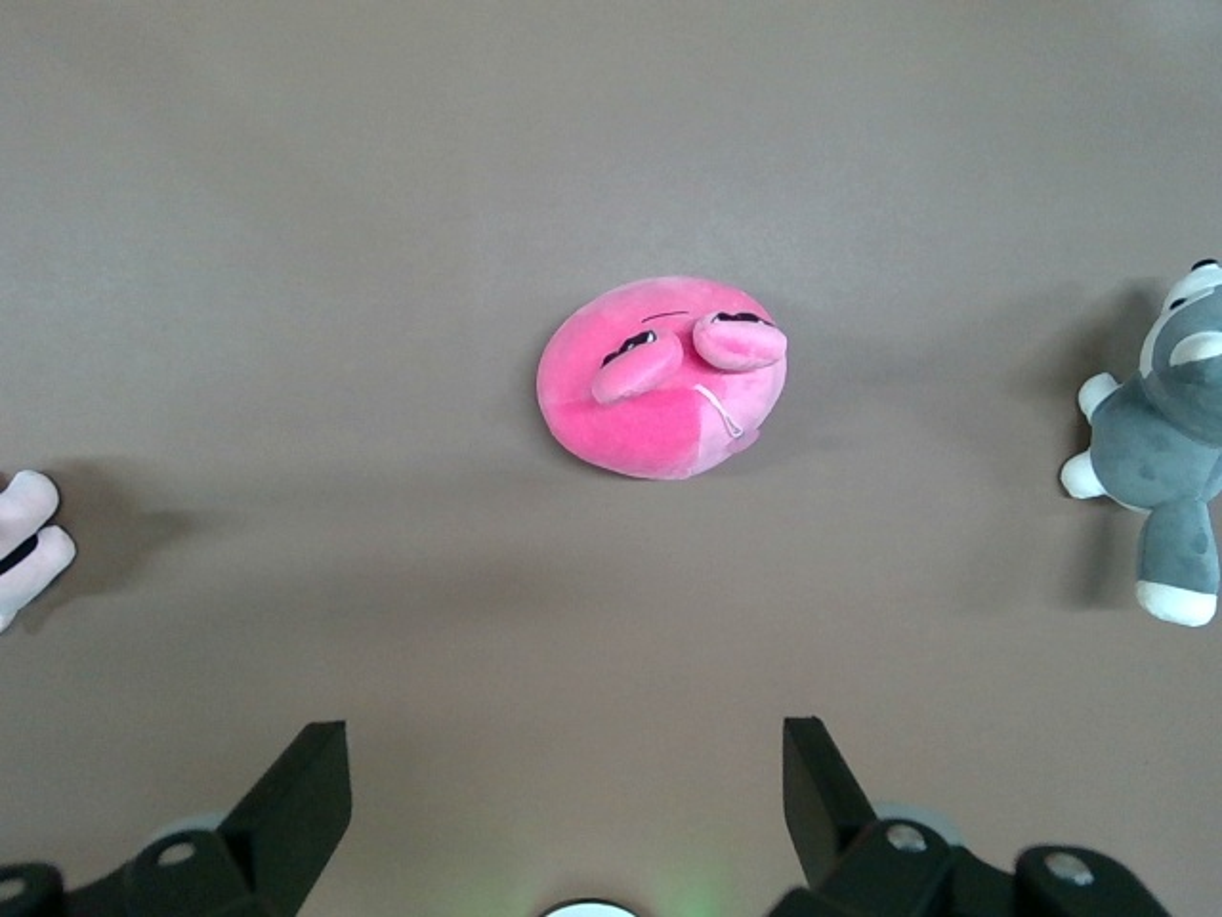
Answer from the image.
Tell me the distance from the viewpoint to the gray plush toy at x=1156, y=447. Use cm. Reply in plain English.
Its depth is about 57.1 cm.
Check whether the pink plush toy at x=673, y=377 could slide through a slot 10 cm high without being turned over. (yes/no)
no
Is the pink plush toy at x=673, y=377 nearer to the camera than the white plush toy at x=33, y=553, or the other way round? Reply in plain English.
The nearer one is the pink plush toy.
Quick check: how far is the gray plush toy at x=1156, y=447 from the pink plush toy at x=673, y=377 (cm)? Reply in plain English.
Best guess: 39.0 cm.
